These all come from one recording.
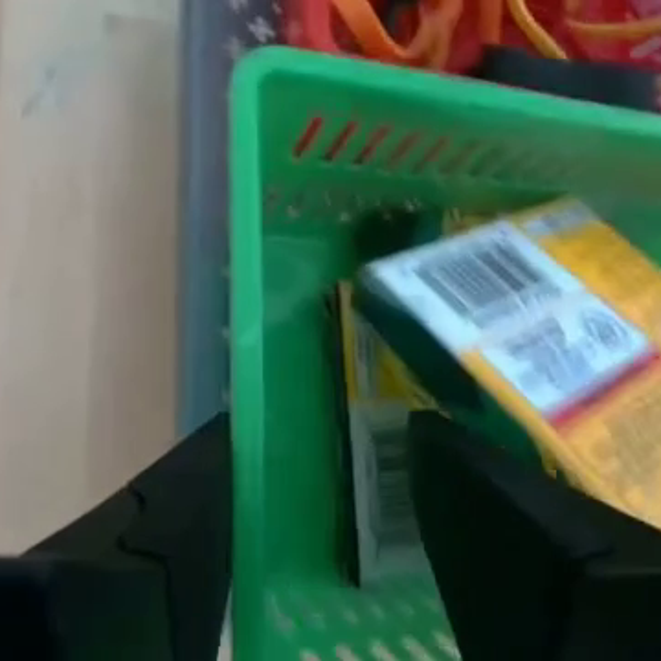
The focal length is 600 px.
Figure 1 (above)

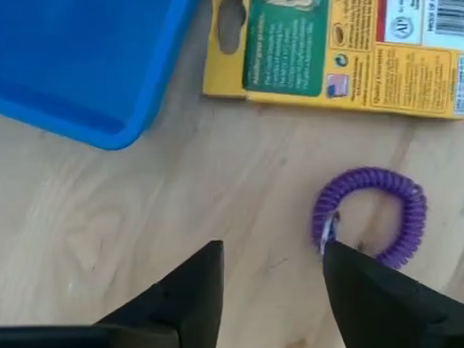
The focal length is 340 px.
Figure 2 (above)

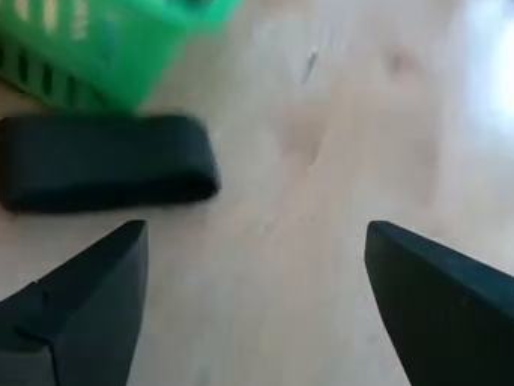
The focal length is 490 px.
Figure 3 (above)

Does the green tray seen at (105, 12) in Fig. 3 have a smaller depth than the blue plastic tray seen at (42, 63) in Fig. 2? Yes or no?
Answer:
Yes
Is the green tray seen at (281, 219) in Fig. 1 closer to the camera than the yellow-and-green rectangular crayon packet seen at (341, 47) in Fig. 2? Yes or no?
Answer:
No
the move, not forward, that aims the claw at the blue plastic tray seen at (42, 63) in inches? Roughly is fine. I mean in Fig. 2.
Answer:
Left: 4 inches, up: 2 inches
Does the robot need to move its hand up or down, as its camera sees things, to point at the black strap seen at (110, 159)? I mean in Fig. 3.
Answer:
Up
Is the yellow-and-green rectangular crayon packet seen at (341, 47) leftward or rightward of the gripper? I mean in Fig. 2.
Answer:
Right
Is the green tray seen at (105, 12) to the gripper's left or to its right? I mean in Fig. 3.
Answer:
Left
